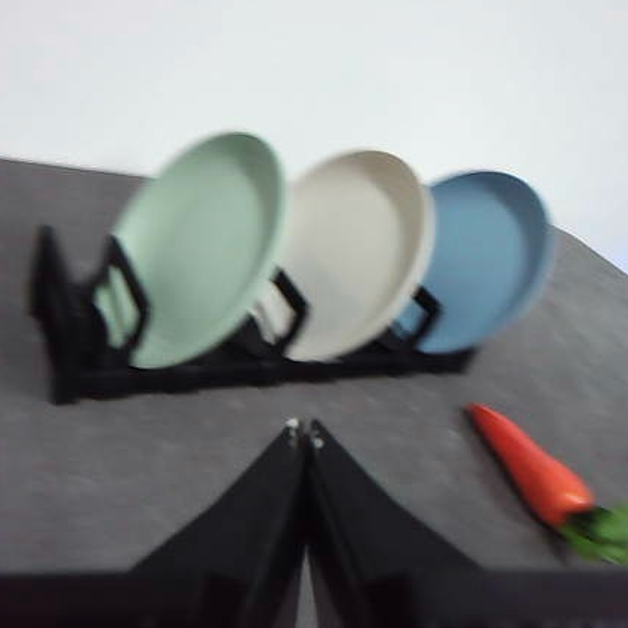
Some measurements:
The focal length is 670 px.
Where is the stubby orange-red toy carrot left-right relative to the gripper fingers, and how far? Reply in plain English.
18.6 centimetres to the right to line up with the stubby orange-red toy carrot.
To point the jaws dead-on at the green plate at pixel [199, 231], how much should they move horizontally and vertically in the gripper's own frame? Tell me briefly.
You'd move 8.7 centimetres to the left and 6.4 centimetres down.
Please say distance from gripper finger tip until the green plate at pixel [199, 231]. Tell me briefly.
44.1 centimetres away.
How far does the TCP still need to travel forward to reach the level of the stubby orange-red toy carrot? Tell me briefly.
30.7 centimetres ahead.
